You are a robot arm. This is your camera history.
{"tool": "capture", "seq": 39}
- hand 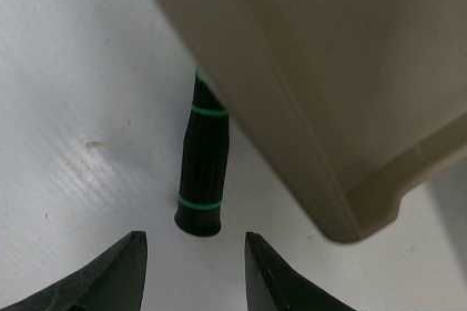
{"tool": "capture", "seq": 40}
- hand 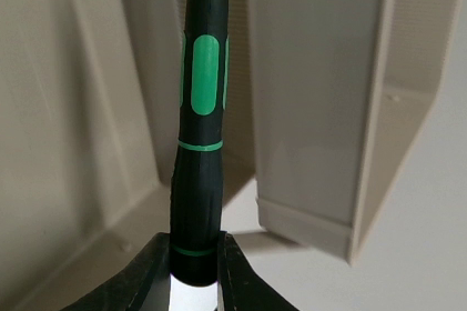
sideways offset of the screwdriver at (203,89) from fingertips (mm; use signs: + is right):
+4
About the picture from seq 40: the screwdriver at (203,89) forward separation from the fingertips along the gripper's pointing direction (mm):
15
